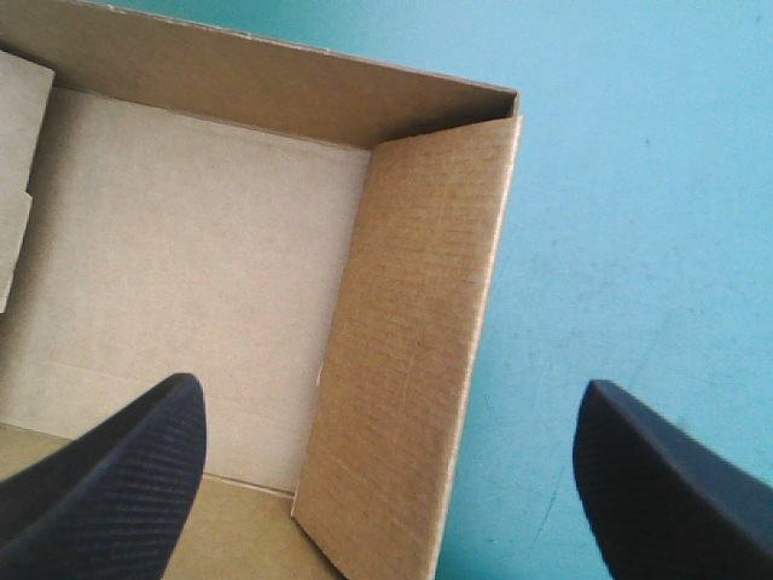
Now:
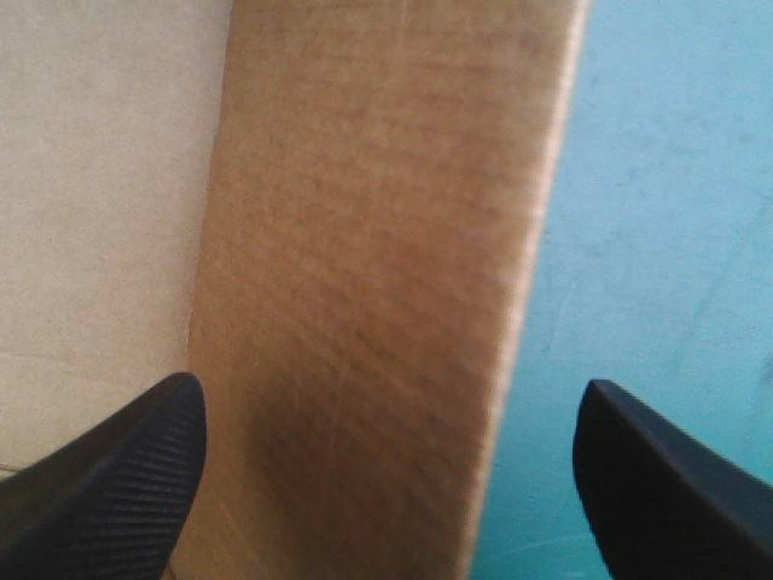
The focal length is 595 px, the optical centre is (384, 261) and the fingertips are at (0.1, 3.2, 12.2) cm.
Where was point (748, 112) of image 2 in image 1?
[650, 262]
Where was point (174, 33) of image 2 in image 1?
[320, 215]
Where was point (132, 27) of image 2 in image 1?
[297, 212]
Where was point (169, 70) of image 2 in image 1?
[315, 234]
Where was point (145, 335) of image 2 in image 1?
[284, 386]
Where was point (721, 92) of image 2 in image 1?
[633, 249]
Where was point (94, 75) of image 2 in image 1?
[275, 236]
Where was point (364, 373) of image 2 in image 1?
[420, 359]
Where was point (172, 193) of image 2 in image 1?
[310, 302]
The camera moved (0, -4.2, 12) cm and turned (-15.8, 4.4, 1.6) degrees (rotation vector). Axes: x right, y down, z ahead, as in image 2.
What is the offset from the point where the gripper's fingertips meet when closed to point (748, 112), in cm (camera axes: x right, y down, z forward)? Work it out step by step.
Match in image 1: (650, 262)
Lens distortion: small
Corrected for the turn = (650, 262) rotated by (15.8, -4.4, -1.6) degrees = (604, 89)
Parallax in x = 604 - 748 = -144 px
Pixels from centre = 604 - 384 = 220 px
Depth = (focal length * move right - pixels from centre * move ahead) / parallax = (595 * 0 - 220 * 12) / (-144) = (0 - 2640) / (-144) = -2640 / (-144) = 18.3 cm
Right of the camera: about 11.0 cm
Down from the camera: about -4.5 cm
From the fingertips = (right, down, depth) - fingertips = (11.0, -4.5, 18.3) - (0.1, 3.2, 12.2) = (10.9, -7.7, 6.1) cm
Between the fingers? no
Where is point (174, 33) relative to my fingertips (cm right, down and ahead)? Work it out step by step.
Match in image 1: (320, 215)
Lens distortion: small
Corrected for the turn = (320, 215) rotated by (15.8, -4.4, -1.6) degrees = (264, 43)
Parallax in x = 264 - 174 = 90 px
Pixels from centre = 264 - 384 = -120 px
Depth = (focal length * move right - pixels from centre * move ahead) / parallax = (595 * 0 - (-120) * 12) / 90 = (0 - (-1440)) / 90 = 1440 / 90 = 16.0 cm
Right of the camera = (x - centre x) * depth / focal length = (174 - 384) * 16.0 / 595 = -5.6 cm
Down from the camera = (y - centre y) * depth / focal length = (33 - 261) * 16.0 / 595 = -6.1 cm
From the fingertips = (right, down, depth) - fingertips = (-5.6, -6.1, 16.0) - (0.1, 3.2, 12.2) = (-5.7, -9.3, 3.8) cm
Between the fingers? no
